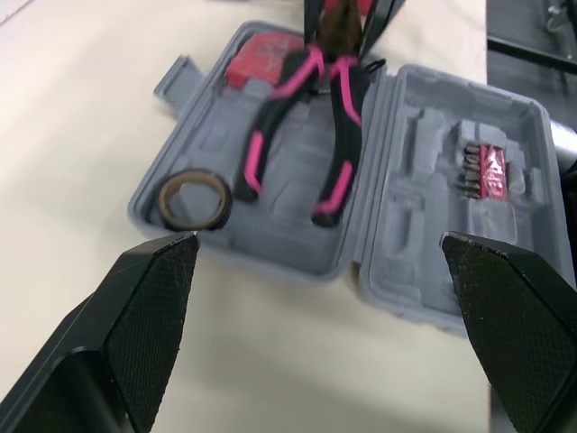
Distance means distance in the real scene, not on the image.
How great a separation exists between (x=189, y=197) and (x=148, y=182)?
2.4 centimetres

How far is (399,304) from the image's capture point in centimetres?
17.3

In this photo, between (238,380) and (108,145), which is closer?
(238,380)

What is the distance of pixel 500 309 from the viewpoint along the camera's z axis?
0.075m

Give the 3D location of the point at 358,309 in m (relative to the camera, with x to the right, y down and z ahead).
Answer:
(0.037, 0.051, 0.190)

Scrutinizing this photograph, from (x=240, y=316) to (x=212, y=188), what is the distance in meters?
0.075

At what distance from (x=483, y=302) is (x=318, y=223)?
88 millimetres

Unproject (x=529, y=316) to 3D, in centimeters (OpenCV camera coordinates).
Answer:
(4.5, 1.9, 6.6)

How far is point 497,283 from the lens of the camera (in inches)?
3.03

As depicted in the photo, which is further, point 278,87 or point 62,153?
point 62,153

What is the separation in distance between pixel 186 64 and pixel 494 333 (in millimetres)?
228

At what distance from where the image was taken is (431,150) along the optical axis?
241 mm

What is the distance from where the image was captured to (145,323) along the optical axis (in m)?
0.066

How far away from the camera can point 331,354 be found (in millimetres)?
177

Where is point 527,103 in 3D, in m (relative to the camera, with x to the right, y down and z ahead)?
(0.185, -0.087, 0.272)

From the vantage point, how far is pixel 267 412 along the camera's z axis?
161 mm

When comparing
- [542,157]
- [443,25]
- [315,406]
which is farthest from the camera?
[443,25]

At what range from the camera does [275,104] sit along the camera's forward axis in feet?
0.590

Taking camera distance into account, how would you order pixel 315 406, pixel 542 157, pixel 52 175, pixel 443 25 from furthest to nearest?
1. pixel 443 25
2. pixel 542 157
3. pixel 52 175
4. pixel 315 406

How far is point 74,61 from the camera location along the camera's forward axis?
0.261 metres

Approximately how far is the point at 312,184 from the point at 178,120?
0.305ft

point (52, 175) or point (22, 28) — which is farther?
point (22, 28)

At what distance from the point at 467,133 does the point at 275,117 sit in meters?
0.156
